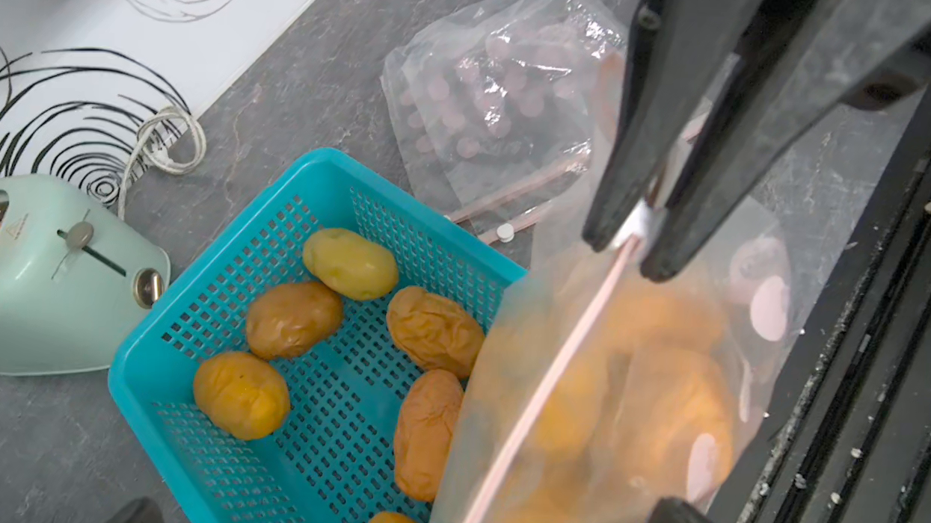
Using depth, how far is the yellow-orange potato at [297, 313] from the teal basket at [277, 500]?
The distance is about 0.14 m.
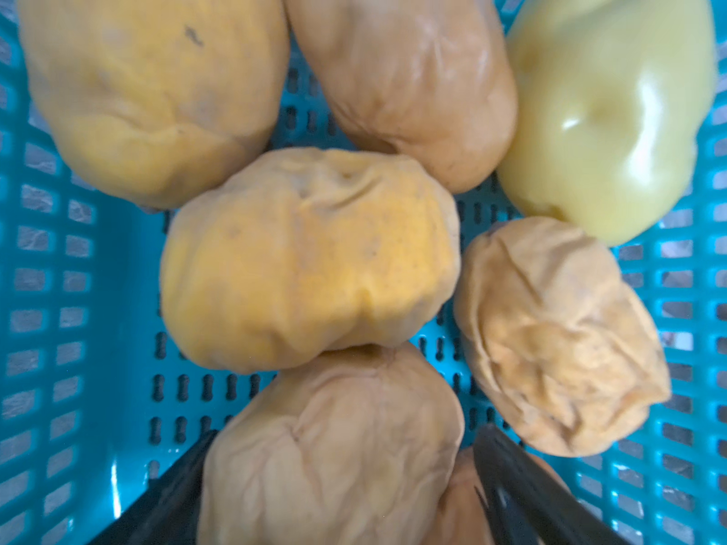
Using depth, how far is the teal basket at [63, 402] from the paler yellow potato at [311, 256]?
The distance is about 0.10 m.
